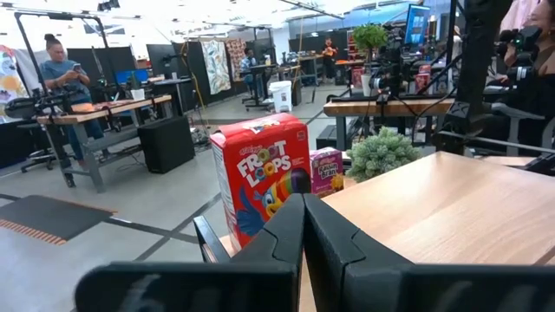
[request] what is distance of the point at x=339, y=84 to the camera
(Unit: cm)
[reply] 551.0
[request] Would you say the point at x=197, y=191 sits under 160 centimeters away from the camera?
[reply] no
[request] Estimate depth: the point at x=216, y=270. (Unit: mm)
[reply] 35
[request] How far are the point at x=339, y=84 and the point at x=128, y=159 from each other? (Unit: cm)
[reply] 394.1
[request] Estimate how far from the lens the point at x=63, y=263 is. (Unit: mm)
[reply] 1875
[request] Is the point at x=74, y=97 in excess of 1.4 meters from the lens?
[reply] yes
